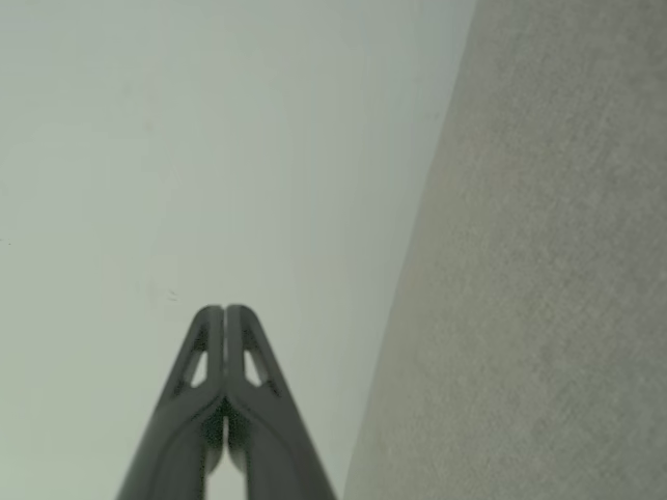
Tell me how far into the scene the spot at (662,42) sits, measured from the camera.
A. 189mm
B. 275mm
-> A
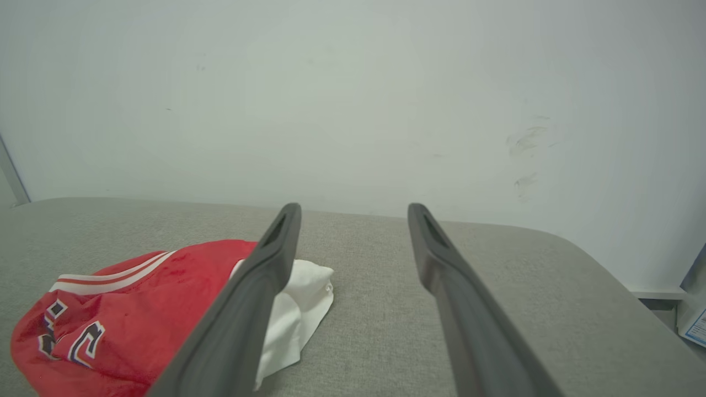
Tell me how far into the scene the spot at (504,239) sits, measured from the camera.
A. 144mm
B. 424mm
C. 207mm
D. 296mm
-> B
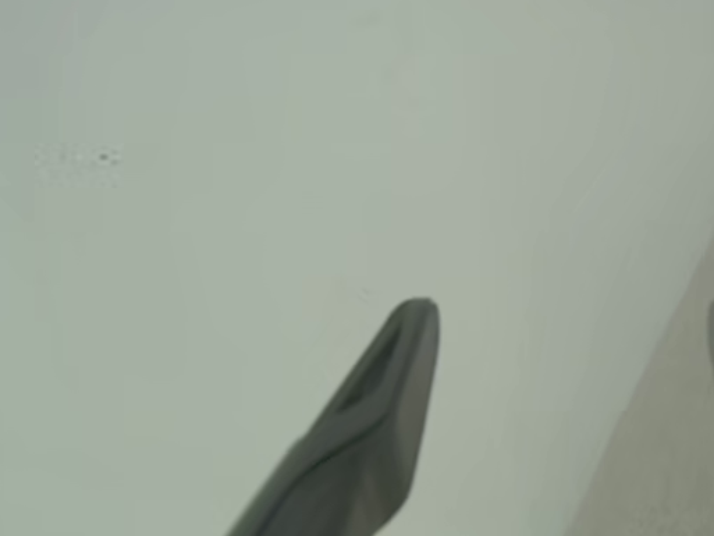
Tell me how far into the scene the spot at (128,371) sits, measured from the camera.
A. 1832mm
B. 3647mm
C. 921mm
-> C
